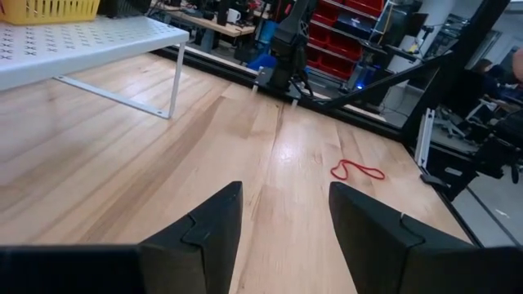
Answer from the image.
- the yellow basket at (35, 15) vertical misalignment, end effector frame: 84 millimeters up
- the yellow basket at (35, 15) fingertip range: 249 millimeters
